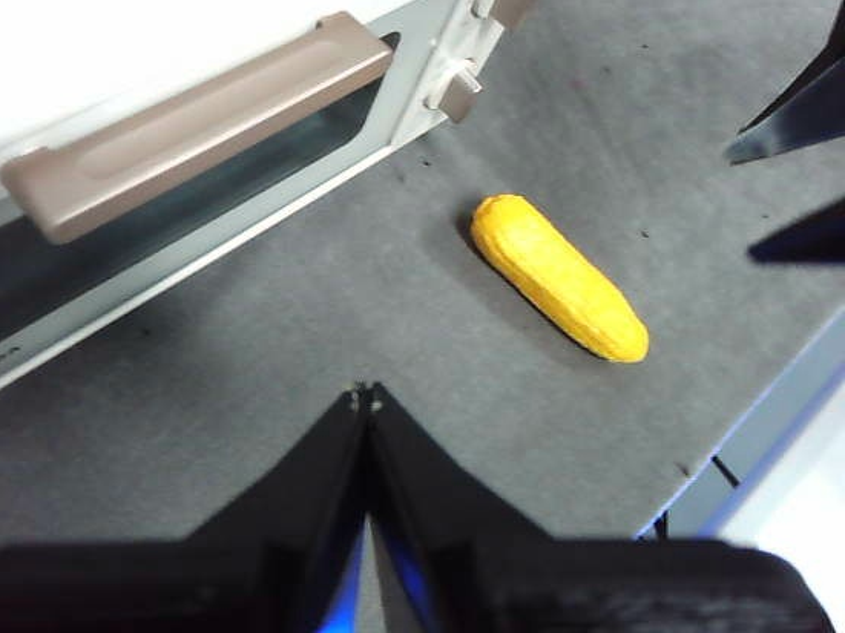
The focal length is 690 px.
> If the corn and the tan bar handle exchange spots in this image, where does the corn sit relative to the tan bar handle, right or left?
Left
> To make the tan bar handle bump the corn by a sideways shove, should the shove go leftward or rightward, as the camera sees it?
Rightward
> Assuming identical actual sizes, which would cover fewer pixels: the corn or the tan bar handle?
The corn
